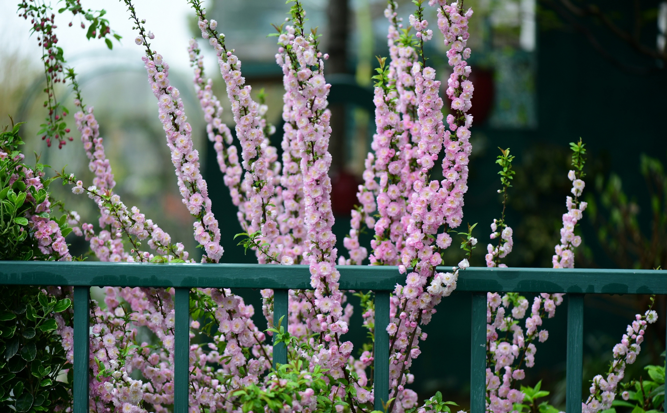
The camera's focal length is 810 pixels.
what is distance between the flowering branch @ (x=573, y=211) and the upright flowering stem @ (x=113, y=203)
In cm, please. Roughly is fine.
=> Roughly 89 cm.
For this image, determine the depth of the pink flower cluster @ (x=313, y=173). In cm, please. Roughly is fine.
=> Roughly 148 cm.
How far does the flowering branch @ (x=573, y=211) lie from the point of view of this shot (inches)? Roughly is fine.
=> Roughly 63 in.
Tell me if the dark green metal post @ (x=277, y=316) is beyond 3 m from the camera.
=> No.
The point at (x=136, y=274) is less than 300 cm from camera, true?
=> Yes.
